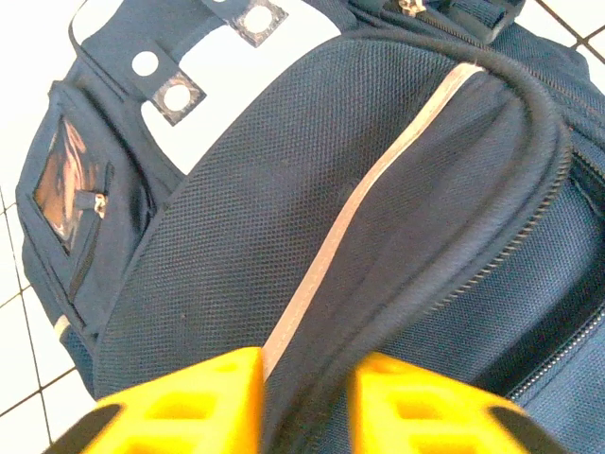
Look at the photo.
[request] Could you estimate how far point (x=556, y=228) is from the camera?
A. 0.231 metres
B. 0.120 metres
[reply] B
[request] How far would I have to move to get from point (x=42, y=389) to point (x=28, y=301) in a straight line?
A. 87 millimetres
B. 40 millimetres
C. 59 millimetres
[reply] A
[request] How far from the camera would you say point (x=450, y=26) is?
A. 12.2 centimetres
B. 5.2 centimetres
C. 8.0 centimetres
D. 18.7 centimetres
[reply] D
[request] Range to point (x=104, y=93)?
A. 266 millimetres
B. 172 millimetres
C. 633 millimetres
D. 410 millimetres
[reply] A
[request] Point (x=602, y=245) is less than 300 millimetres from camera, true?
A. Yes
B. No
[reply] A
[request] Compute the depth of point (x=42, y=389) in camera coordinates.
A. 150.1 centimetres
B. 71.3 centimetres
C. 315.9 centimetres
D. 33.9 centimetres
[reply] D
